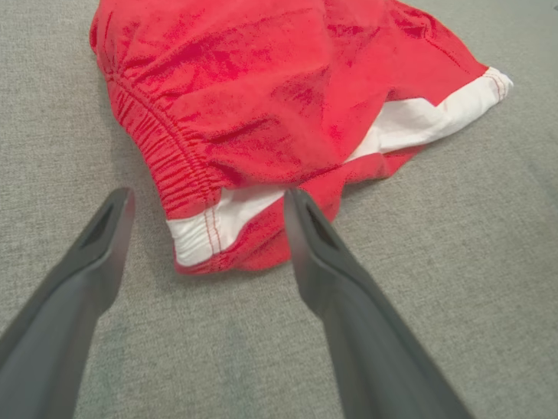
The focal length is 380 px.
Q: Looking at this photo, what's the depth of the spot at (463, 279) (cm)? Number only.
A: 21.5
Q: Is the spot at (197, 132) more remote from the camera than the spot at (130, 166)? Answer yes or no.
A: No
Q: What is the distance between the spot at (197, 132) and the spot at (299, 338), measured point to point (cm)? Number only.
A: 9.8
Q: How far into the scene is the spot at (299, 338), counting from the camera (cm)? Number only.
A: 16.9
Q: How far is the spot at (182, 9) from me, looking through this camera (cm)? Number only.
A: 15.2
